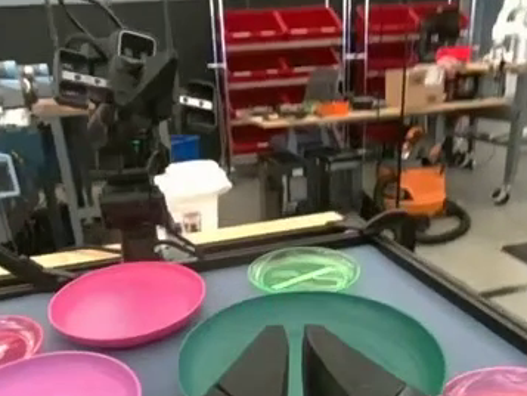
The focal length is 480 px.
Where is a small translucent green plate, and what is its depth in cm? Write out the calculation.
Position in the image: (293, 268)
Endpoints: (248, 271), (359, 268)
Apparent size = sqrt((359 - 248)^2 + (271 - 268)^2) = 111 px
Actual size ≈ 15.0 cm
Distance = focal length * actual size / apparent size = 480 * 15.0 / 111 = 64.9 cm
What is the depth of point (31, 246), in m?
2.61
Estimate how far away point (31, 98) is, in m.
2.29
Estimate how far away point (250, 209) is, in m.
3.14
